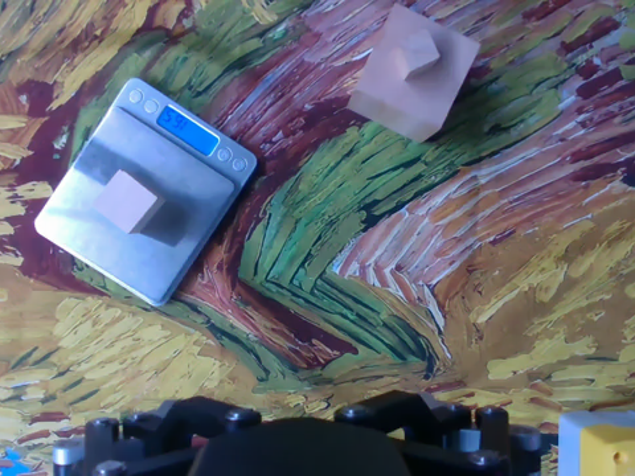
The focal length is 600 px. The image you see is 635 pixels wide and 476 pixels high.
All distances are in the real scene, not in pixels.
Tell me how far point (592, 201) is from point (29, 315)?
40.4 cm

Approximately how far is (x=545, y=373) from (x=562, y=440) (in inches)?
1.78

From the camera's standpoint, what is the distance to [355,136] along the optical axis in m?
0.42

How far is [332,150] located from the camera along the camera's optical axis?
16.64 inches

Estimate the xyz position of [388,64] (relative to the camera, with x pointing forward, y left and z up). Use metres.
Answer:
(0.363, -0.043, 0.106)

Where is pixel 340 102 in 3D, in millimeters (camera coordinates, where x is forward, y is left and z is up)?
(423, -16, 96)

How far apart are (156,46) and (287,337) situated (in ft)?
0.73

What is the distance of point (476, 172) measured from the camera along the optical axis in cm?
42.6

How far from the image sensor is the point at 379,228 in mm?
424

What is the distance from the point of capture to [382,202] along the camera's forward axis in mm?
424

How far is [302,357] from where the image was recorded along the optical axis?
42.2 cm

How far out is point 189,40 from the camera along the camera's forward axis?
41.8 cm

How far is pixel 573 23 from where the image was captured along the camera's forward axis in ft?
1.41

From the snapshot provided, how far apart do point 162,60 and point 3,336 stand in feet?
0.73

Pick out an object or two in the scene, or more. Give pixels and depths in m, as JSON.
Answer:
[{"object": "scale", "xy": [175, 228], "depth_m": 0.407}, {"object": "cube", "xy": [130, 205], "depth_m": 0.375}]
